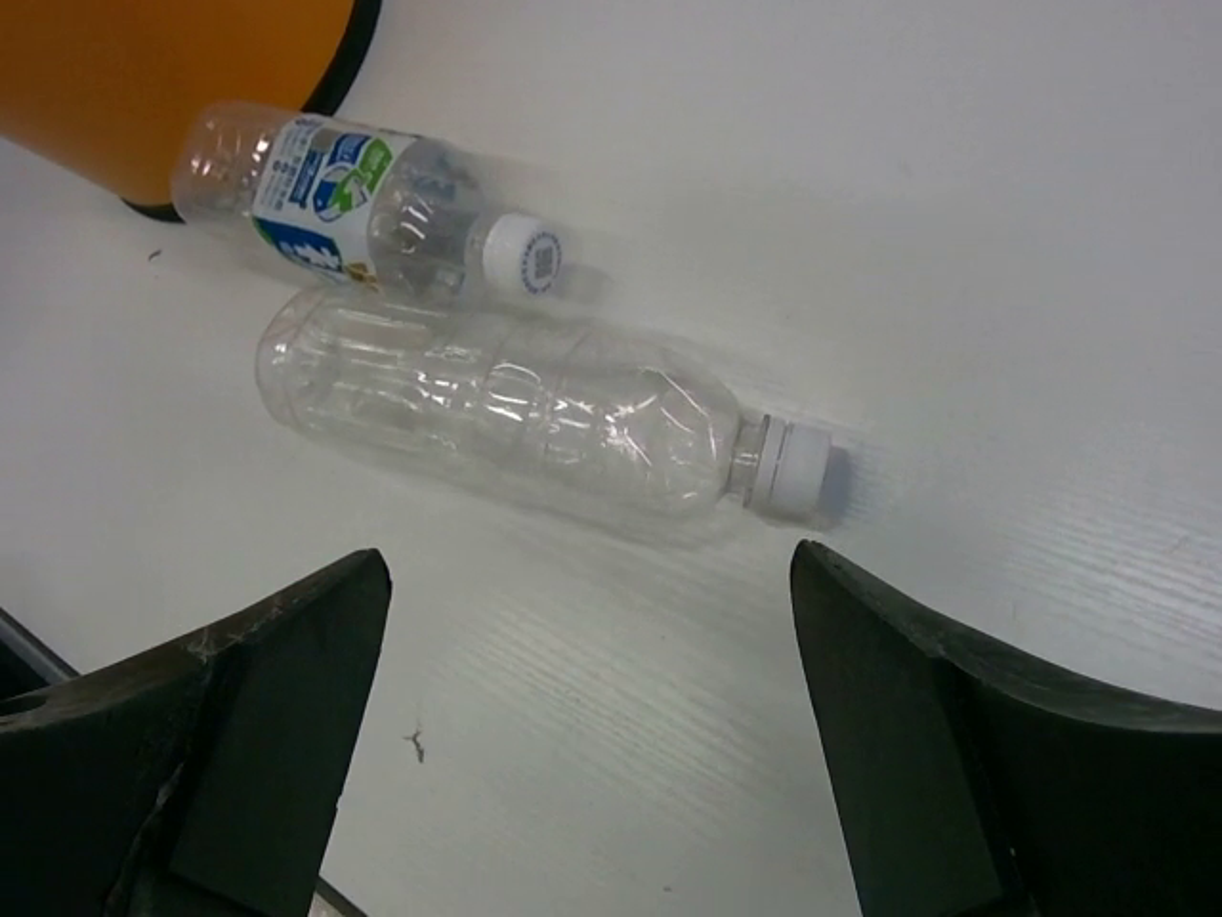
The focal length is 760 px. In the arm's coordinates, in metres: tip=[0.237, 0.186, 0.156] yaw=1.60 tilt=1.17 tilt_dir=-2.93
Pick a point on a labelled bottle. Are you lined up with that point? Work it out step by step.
Labelled bottle: at (317, 188)
Where the gripper would land if lowered straight down: (754, 605)
Gap right in the picture ~ -0.147 m
Gap up in the picture ~ 0.164 m
Picture right, in the arm's axes = (cos(yaw), sin(yaw)) = (cos(1.60), sin(1.60)) = (-0.029, 1.000)
Picture up, in the arm's axes = (-sin(yaw), cos(yaw)) = (-1.000, -0.029)
Move = gap right * picture right + gap up * picture up = -0.147 * (-0.029, 1.000) + 0.164 * (-1.000, -0.029) = (-0.160, -0.152) m
New position = tip + move = (0.237, 0.186) + (-0.160, -0.152) = (0.077, 0.034) m
Length of the move = sqrt((-0.160)**2 + (-0.152)**2) = 0.221 m
Lined up (within 0.02 m)? 0.221 >= 0.02, so no
